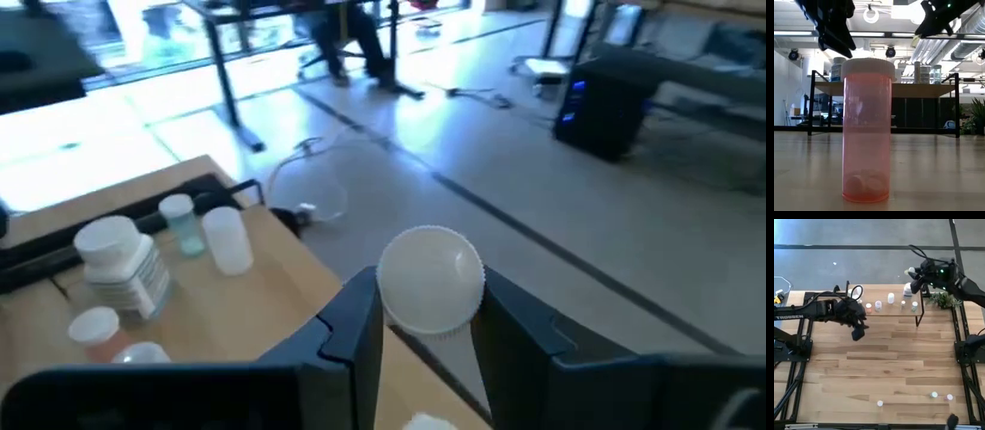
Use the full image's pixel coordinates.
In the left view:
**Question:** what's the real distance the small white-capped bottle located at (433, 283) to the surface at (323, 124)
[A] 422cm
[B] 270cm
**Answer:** [B] 270cm

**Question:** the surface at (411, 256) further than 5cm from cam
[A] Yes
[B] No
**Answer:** [A] Yes

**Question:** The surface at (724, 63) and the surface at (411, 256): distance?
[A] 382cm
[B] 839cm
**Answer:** [A] 382cm

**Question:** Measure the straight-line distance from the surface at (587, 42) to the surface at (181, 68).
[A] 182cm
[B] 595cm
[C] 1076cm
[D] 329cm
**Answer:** [D] 329cm

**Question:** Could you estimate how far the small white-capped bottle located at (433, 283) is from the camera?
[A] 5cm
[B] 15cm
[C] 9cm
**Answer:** [C] 9cm

